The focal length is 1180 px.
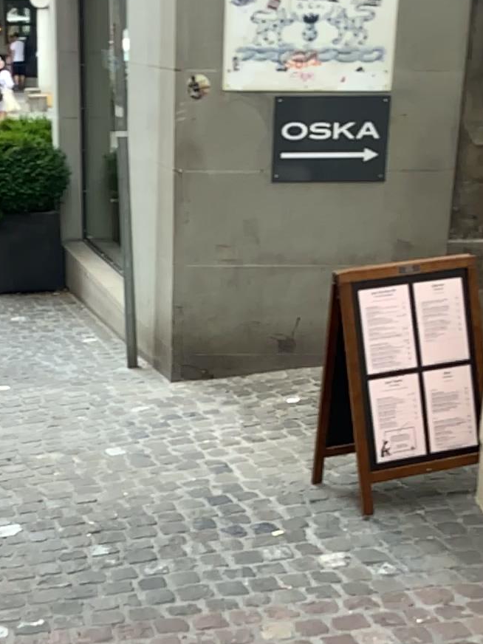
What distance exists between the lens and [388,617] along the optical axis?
3.33m

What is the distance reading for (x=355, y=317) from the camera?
13.4 feet

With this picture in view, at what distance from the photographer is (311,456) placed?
437 centimetres

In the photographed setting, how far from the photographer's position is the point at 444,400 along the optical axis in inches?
167

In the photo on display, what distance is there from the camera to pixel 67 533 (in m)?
3.94

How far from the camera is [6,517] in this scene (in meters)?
4.09

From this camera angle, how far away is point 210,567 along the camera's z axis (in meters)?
3.69

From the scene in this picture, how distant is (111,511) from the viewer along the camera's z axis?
4.13 m
